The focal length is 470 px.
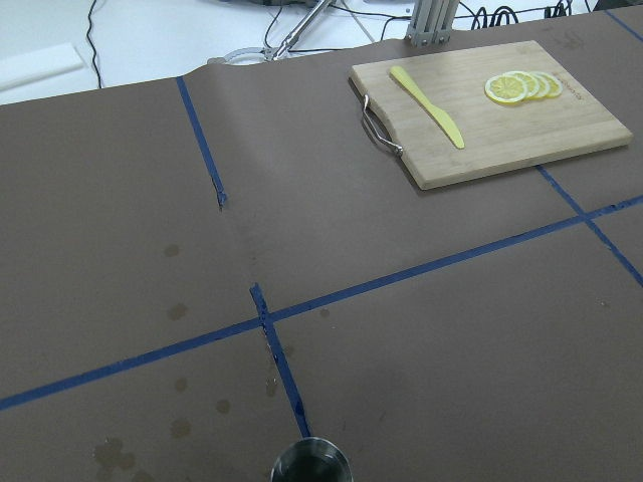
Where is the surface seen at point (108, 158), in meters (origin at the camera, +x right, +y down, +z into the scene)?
(-0.255, -0.102, 0.556)

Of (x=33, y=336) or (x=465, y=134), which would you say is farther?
(x=465, y=134)

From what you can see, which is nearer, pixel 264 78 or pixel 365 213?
pixel 365 213

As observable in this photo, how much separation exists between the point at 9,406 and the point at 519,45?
2.676 ft

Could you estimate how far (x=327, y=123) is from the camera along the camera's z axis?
62.4cm

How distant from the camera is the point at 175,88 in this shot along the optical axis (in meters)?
0.640

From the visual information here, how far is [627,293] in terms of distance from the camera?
1.643ft

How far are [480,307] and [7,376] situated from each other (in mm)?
442

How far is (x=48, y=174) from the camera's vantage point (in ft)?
1.754

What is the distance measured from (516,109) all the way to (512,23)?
0.272 metres

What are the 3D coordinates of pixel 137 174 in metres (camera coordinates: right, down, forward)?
(-0.216, -0.081, 0.545)

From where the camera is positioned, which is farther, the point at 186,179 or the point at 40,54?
the point at 40,54

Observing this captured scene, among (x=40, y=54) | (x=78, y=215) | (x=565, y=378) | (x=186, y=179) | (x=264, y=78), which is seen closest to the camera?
(x=565, y=378)

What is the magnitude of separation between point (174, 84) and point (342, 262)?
0.361 metres

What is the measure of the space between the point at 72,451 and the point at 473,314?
0.377 metres

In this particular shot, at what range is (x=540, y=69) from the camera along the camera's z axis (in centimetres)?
70.8

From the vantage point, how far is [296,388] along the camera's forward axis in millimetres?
414

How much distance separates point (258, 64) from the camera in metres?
0.686

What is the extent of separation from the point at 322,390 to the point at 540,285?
26.1 cm

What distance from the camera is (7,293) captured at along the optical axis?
17.50 inches

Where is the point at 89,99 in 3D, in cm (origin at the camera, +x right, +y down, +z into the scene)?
(-30.5, -18.9, 61.4)

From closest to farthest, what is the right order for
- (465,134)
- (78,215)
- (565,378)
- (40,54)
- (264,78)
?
(565,378) < (78,215) < (465,134) < (264,78) < (40,54)

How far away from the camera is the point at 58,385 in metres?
0.399
